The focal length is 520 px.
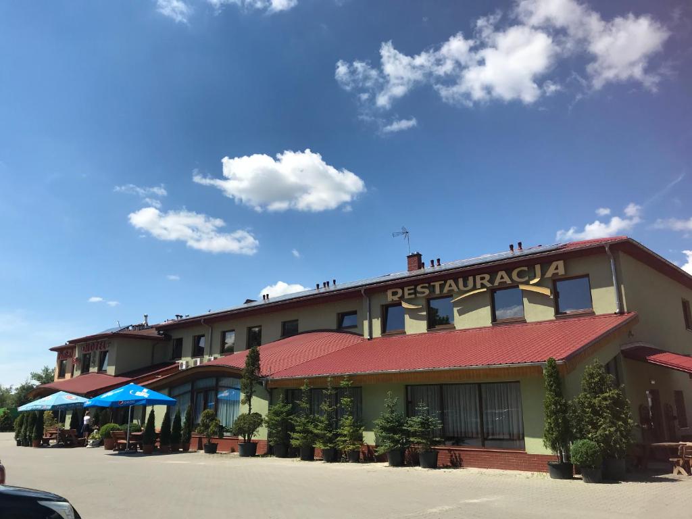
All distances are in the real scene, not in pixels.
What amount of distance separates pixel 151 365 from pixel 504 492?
87.1 ft

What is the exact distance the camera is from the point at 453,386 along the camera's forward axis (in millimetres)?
16047

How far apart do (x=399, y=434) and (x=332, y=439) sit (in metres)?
2.80

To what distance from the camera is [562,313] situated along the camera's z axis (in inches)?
661

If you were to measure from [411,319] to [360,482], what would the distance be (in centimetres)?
895

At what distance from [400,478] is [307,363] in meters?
7.73

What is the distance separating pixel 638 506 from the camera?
9023 mm

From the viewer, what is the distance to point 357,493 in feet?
34.8

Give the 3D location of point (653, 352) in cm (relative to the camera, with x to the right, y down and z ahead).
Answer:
(910, 275, 1533)

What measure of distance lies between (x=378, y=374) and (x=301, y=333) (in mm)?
8697

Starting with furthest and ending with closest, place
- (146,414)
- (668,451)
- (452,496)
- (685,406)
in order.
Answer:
(146,414) > (685,406) > (668,451) > (452,496)

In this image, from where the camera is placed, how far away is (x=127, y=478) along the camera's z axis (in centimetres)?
1316

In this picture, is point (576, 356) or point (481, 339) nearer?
point (576, 356)

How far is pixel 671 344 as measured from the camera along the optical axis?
1873 cm

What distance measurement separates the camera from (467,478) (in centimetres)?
1273

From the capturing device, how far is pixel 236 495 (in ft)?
34.7

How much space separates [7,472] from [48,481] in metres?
2.99

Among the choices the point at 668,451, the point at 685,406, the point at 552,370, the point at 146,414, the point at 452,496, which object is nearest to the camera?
the point at 452,496

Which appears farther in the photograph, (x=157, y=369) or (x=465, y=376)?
(x=157, y=369)

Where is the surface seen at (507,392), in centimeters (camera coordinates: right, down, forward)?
(464, 382, 1488)

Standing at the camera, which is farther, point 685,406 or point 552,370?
point 685,406

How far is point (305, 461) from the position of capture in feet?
55.9

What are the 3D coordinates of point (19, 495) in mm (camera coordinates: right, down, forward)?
(-3030, 2195, 4809)
